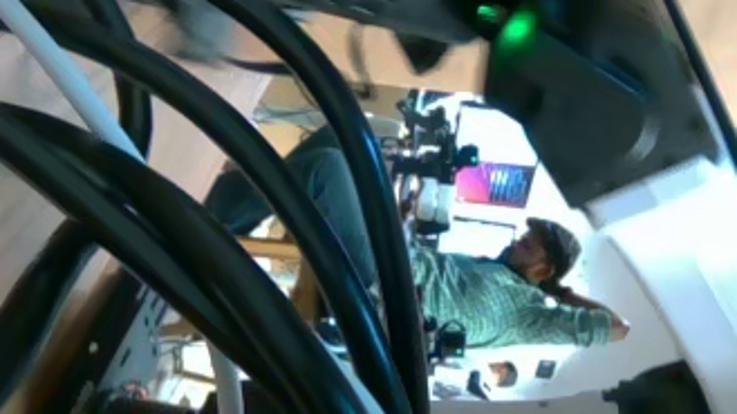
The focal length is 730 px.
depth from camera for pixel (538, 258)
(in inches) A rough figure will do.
99in
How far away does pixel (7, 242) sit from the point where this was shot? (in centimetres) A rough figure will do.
41cm
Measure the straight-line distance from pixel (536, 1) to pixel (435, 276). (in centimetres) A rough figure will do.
197cm
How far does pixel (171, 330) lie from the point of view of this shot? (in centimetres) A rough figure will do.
58cm
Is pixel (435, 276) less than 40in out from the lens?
no
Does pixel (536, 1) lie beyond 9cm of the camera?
yes
